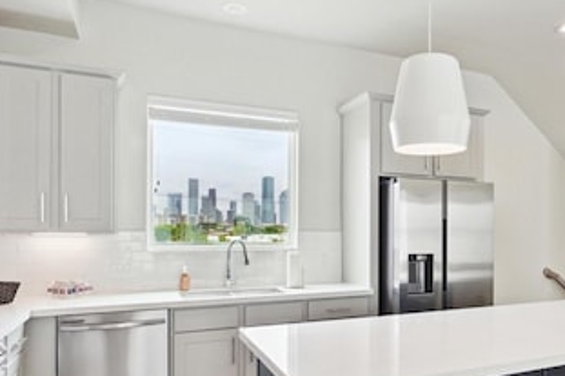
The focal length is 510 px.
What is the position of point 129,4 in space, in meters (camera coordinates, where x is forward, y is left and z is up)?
(4.08, 1.04, 1.30)

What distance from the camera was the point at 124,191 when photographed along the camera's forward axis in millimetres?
4012

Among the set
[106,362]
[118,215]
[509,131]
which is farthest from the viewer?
[509,131]

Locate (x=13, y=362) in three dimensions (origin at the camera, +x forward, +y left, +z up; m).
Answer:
(2.82, 1.32, -0.90)

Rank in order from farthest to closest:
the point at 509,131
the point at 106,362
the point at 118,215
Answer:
the point at 509,131
the point at 118,215
the point at 106,362

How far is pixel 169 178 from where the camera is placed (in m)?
4.17

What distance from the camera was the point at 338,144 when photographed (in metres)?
4.50

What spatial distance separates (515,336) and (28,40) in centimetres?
364

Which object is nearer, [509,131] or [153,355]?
[153,355]

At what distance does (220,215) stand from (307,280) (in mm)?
891

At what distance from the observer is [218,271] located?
4150mm

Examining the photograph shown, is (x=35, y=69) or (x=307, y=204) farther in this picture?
(x=307, y=204)

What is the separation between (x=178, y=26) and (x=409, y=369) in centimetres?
340

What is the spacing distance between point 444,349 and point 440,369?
0.27m

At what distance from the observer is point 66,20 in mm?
3758

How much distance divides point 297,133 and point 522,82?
7.61 feet

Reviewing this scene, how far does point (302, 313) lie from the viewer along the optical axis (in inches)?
144

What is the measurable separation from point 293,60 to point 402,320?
8.91 feet

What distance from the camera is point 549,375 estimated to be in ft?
6.54

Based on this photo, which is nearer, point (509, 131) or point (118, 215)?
point (118, 215)

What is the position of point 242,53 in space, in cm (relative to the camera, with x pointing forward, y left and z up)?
(433, 28, 106)

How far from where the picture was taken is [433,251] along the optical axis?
382cm

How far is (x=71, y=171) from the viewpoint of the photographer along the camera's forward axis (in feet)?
11.7
